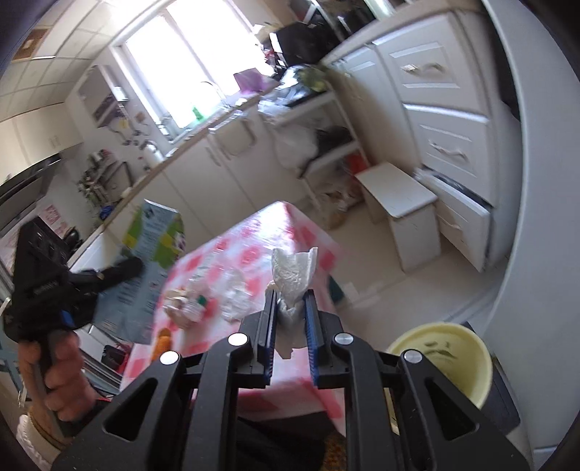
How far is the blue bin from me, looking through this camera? There isn't a blue bin in this view.
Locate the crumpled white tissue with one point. (x=294, y=279)
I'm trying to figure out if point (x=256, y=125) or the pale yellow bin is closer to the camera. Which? The pale yellow bin is nearer.
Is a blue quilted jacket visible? no
